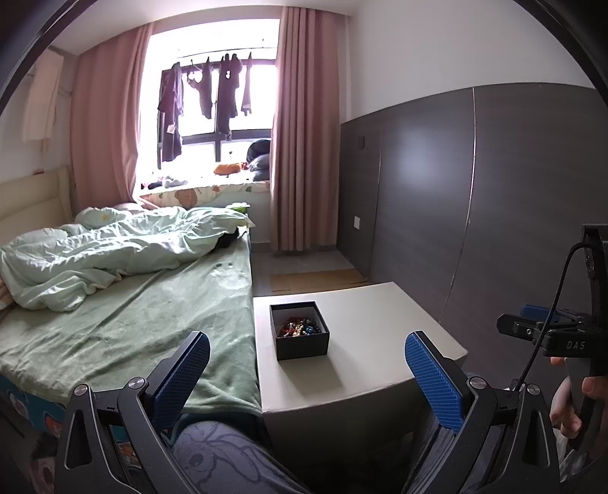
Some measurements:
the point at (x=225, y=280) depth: 2.4 feet
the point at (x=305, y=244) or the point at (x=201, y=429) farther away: the point at (x=305, y=244)
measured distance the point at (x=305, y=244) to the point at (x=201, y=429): 6.0 feet
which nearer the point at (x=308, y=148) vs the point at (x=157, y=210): the point at (x=157, y=210)
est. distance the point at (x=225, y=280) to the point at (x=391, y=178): 3.4 feet
